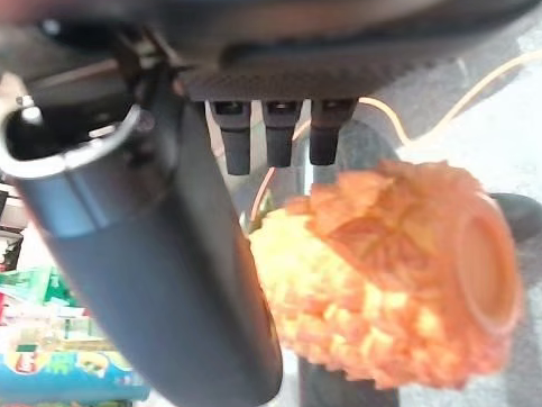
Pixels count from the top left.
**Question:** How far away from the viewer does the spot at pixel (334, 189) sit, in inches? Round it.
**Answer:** About 6 in.

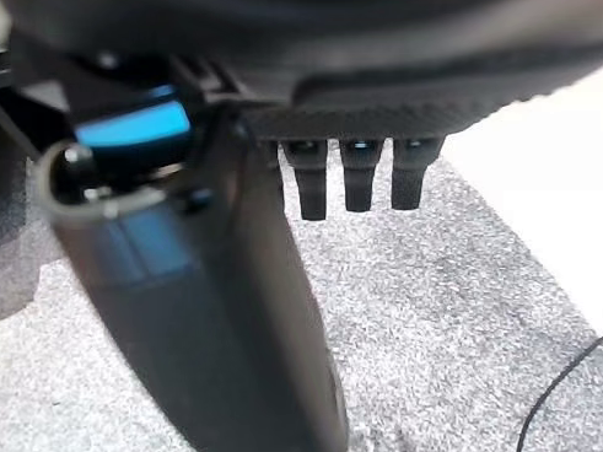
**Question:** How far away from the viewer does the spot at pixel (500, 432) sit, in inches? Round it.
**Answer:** About 14 in.

